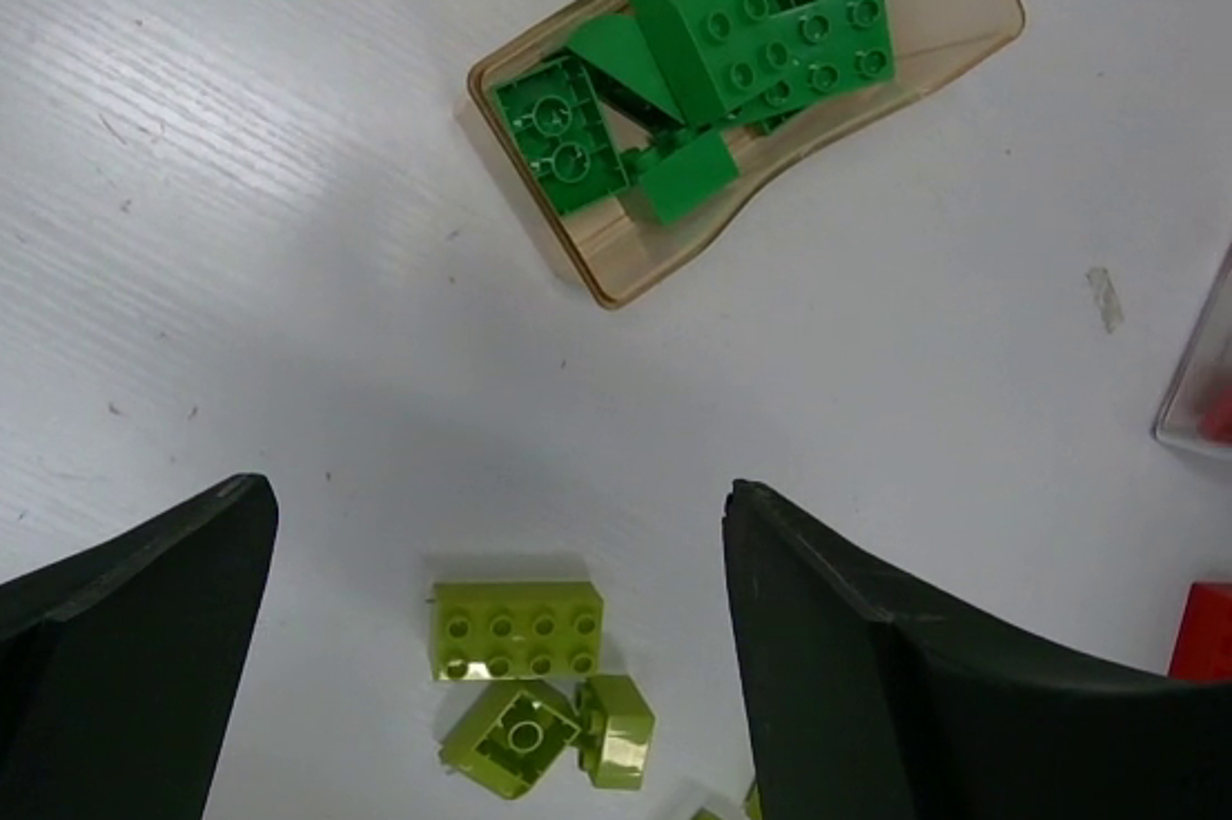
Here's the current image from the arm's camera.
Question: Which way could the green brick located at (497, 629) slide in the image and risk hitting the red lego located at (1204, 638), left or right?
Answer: Right

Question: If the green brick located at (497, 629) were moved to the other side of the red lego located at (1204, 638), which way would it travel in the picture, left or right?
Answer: Right

